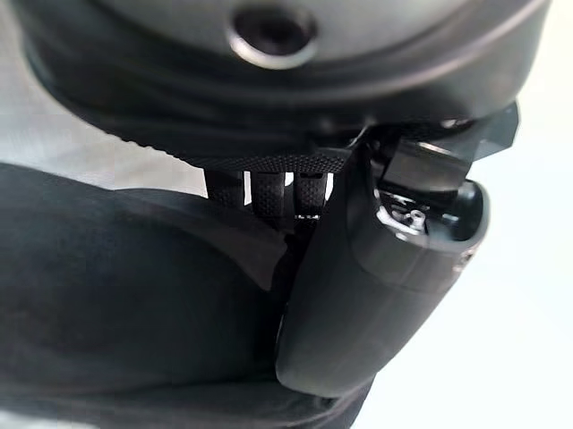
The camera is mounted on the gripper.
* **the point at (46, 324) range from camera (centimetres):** 8.9
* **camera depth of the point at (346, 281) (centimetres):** 7.7
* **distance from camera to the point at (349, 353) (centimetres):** 9.0
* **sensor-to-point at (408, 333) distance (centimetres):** 8.3
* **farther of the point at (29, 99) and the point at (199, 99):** point at (29, 99)
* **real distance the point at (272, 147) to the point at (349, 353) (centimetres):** 7.0
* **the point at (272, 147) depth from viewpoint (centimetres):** 7.0
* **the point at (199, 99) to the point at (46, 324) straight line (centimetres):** 9.3
